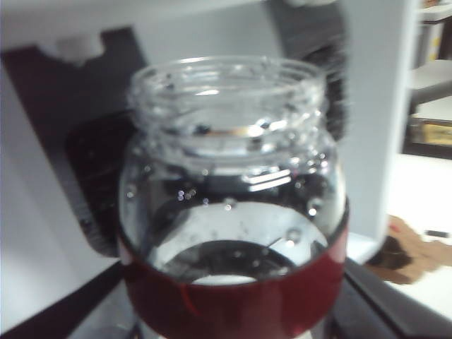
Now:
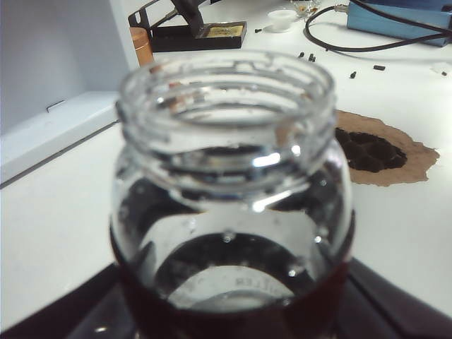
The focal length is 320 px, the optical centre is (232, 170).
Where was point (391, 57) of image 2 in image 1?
out of view
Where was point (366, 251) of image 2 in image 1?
out of view
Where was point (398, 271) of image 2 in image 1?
out of view
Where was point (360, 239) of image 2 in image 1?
out of view
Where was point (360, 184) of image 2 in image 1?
out of view
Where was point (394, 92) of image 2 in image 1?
out of view
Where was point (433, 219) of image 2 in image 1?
out of view
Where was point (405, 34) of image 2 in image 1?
out of view
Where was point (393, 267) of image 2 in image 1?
out of view
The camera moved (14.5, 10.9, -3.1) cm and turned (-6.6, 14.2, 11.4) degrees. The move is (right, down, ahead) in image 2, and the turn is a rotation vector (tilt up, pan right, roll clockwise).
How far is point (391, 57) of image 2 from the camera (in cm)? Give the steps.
Same point in image 1: out of view, so can't triangulate
Depth by eye: about 31.3 cm
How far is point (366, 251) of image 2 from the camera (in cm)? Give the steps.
Same point in image 1: out of view, so can't triangulate
Depth by eye: about 17.3 cm
